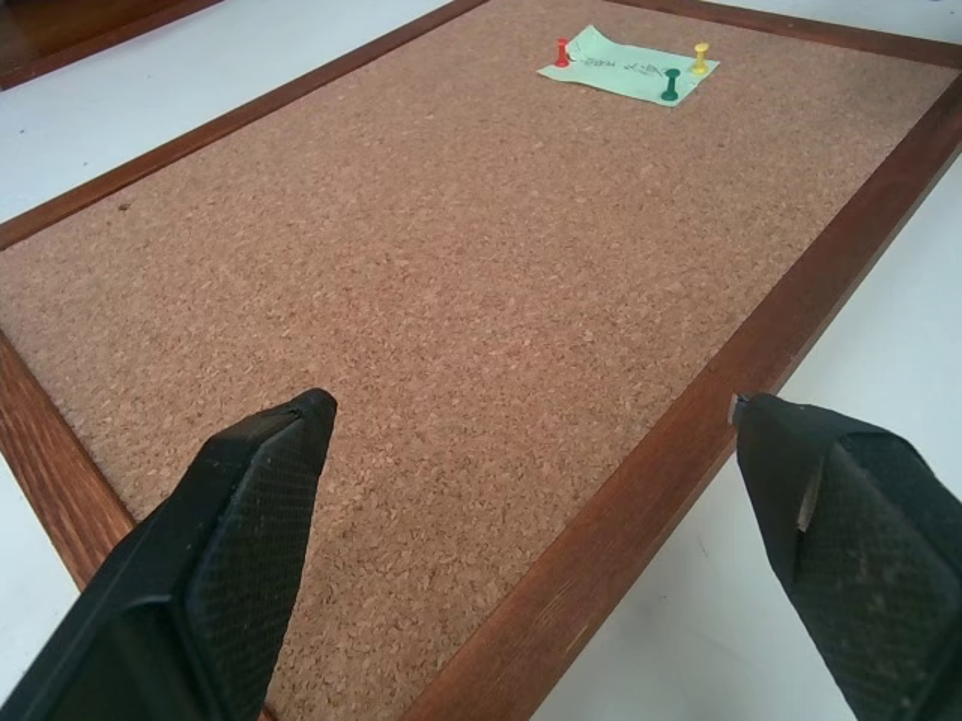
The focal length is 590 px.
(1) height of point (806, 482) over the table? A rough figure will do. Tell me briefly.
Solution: Measured up from the table, point (806, 482) is at 70 millimeters.
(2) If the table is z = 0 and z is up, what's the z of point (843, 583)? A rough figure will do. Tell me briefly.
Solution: Relative to the table, the height of point (843, 583) is 68 millimeters.
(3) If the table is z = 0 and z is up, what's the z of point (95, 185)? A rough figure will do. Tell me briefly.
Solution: Point (95, 185) is 0 millimeters above the table.
